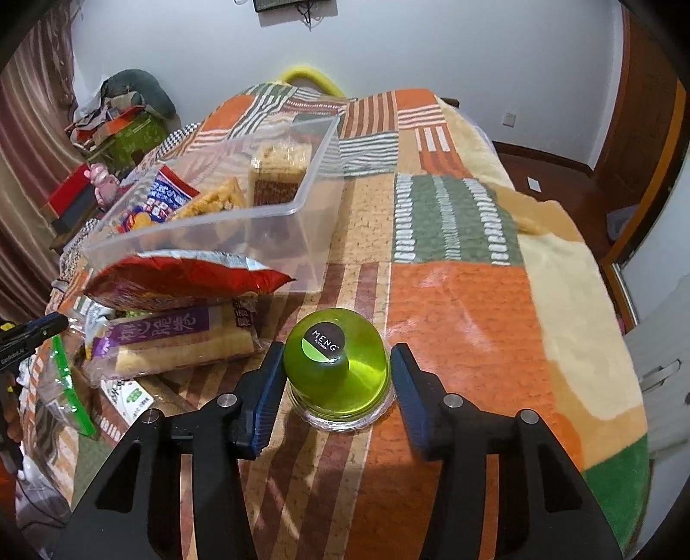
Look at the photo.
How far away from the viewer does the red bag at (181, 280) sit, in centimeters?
9.8 centimeters.
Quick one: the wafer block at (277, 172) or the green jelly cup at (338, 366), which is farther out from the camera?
The wafer block.
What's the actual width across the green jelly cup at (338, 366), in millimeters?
42 millimeters.
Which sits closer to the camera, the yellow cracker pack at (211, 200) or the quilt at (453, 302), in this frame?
The quilt.
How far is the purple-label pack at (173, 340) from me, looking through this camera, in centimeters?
13.0 centimeters.
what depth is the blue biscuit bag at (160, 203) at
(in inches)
7.9 inches.
